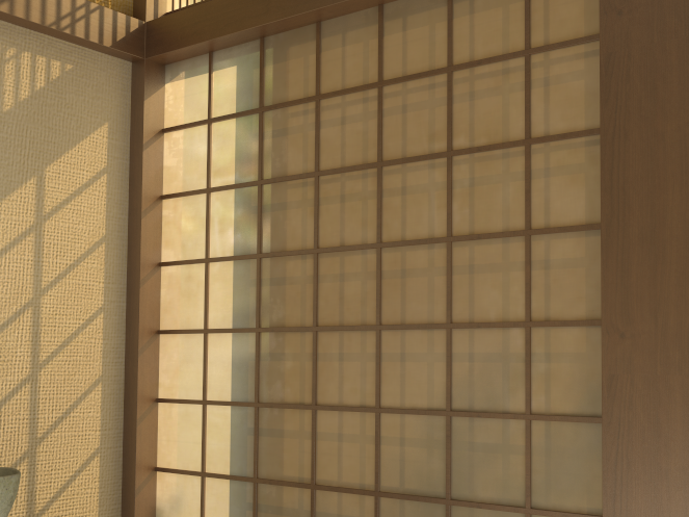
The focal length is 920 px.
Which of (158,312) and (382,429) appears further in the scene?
(158,312)

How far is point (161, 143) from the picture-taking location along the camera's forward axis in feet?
11.5

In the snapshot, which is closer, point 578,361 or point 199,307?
point 578,361

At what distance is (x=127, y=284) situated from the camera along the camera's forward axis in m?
3.43

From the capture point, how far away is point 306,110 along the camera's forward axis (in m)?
3.06

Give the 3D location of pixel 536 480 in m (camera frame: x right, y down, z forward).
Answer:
(0.51, 0.59, 2.41)

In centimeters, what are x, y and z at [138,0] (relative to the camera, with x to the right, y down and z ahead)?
(-76, -95, 353)

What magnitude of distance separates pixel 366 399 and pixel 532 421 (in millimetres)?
570

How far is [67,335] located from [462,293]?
144 cm

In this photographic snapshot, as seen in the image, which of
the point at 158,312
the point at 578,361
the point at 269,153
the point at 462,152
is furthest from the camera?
the point at 158,312

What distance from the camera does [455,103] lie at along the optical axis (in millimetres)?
2690

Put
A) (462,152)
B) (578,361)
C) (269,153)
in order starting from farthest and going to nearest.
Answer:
(269,153) → (462,152) → (578,361)

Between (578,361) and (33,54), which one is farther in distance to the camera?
(33,54)

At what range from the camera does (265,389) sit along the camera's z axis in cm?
307

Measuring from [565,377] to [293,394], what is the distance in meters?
0.97

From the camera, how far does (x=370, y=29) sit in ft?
9.58

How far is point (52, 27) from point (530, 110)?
1665 millimetres

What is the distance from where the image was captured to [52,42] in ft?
10.7

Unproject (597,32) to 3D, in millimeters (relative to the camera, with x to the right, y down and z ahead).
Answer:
(665, -593, 2423)

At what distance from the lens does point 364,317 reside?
283cm

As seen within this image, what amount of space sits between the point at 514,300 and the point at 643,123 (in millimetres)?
586

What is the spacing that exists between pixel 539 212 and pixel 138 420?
169 centimetres

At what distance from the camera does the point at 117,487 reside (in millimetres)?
3337
